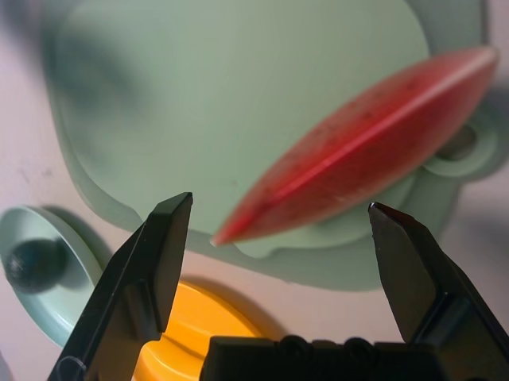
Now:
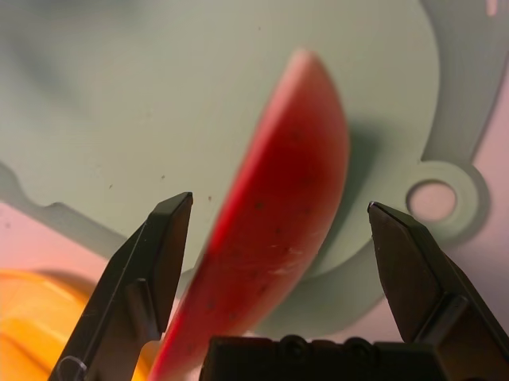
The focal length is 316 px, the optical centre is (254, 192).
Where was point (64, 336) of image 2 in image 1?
[188, 326]
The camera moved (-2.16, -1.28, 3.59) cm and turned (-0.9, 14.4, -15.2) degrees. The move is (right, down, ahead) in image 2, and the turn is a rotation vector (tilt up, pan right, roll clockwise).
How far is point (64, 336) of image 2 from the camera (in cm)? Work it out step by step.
Match in image 1: (188, 326)
Lens distortion: small
Corrected for the turn = (188, 326) rotated by (0.9, -14.4, 15.2) degrees = (63, 299)
Shift in y = 299 - 336 = -37 px
Pixels from centre = 299 - 192 = 107 px
Depth = (focal length · move down - pixels from centre · move ahead) / shift = (316 · (-1.28) - 107 · 3.59) / (-37) = (-404.48 - 384.13) / (-37) = -788.61 / (-37) = 21.3 cm
